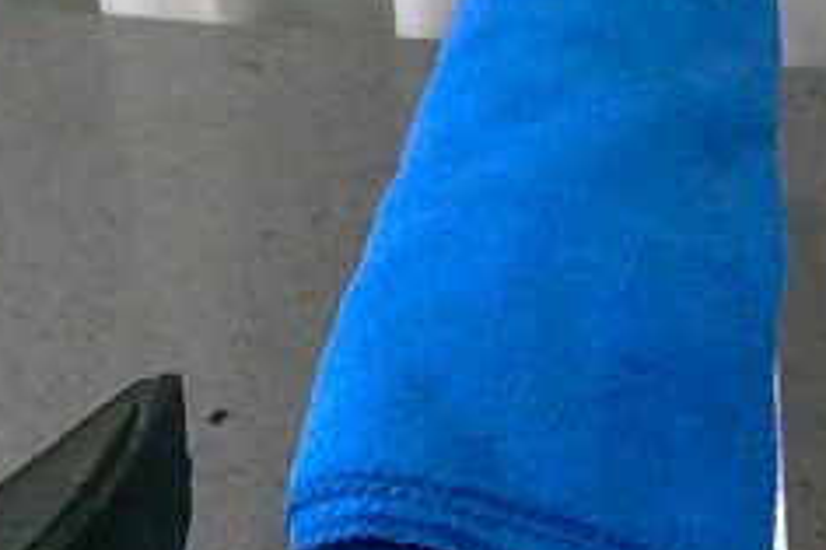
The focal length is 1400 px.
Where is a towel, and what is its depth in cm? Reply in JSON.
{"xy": [537, 439], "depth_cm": 27.6}
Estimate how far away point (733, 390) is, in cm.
30.4
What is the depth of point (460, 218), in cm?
32.4
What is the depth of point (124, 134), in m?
0.65
